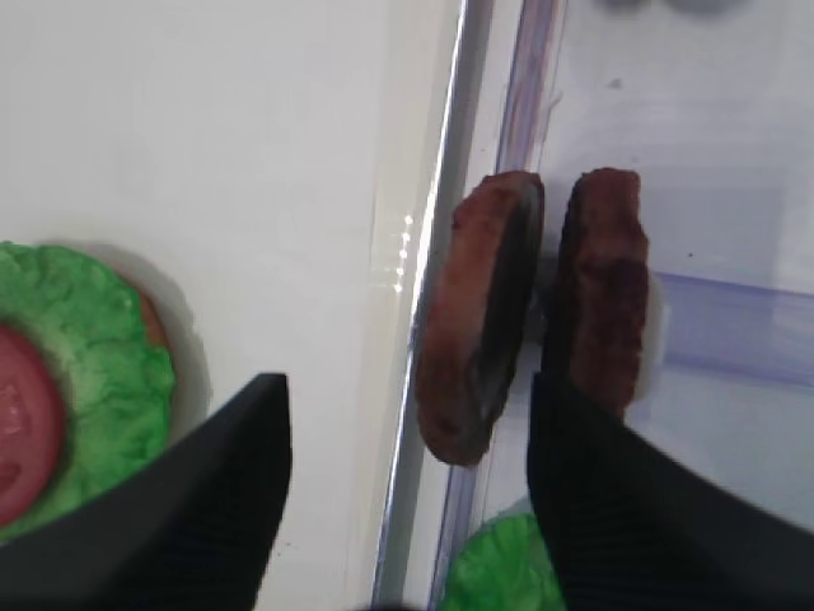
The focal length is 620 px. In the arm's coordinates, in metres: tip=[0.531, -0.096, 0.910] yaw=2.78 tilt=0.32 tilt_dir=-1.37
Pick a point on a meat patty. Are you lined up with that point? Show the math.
Meat patty: pixel (476, 317)
Spot straight below the gripper: (432, 405)
Error right in the image ≈ 0.010 m
Error up in the image ≈ 0.023 m
Image right, in the arm's axes = (cos(yaw), sin(yaw)) = (cos(2.78), sin(2.78)) = (-0.935, 0.354)
Image up, in the arm's axes = (-sin(yaw), cos(yaw)) = (-0.354, -0.935)
Move = error right * image right + error up * image up = 0.010 * (-0.935, 0.354) + 0.023 * (-0.354, -0.935) = (-0.017, -0.018) m
New position = tip + move = (0.531, -0.096) + (-0.017, -0.018) = (0.514, -0.114) m
Length of the move = sqrt((-0.017)^2 + (-0.018)^2) = 0.025 m
Lined up (within 0.02 m)? 0.025 >= 0.02, so no
